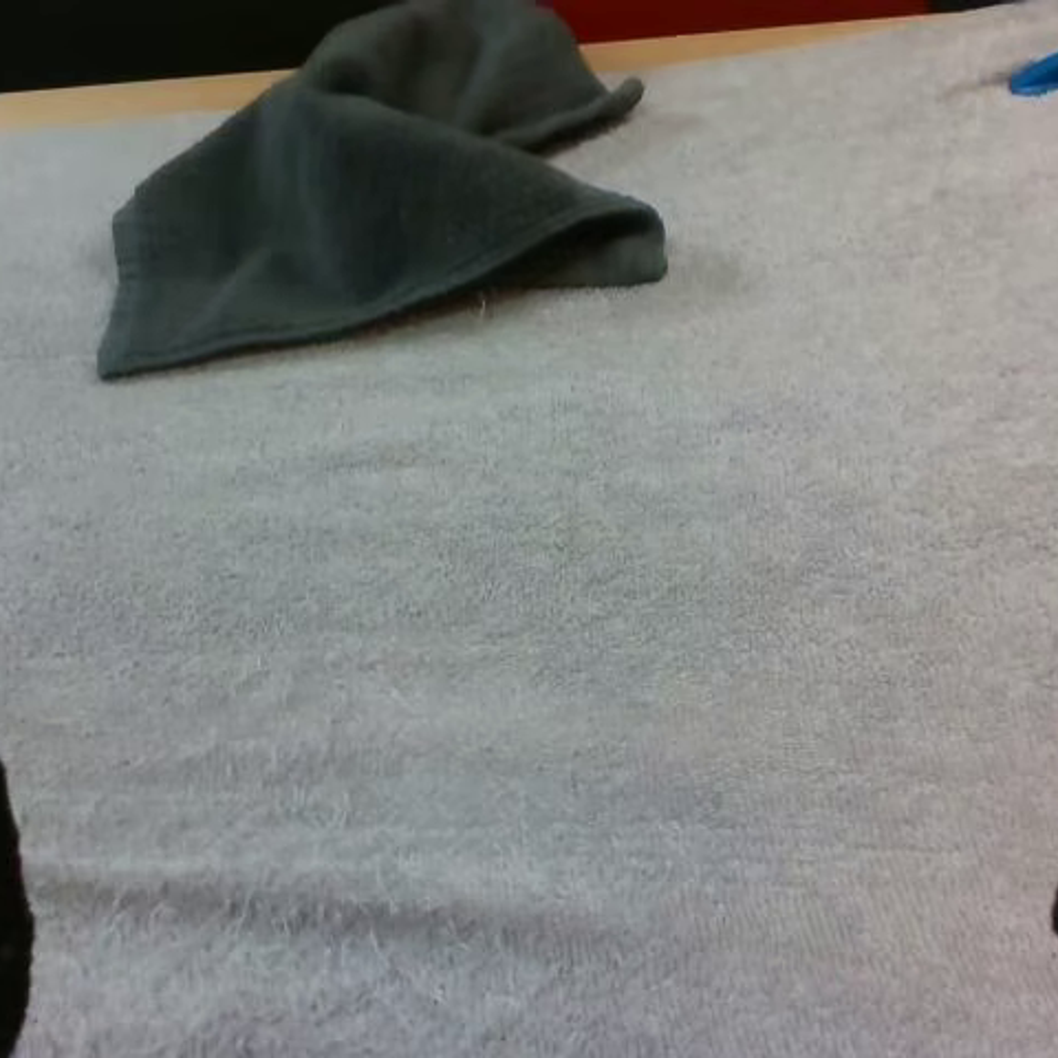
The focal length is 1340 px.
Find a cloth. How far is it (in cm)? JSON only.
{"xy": [375, 188], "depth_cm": 54.5}
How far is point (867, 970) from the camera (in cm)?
32.9
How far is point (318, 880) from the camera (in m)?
0.370
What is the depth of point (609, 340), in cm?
51.6
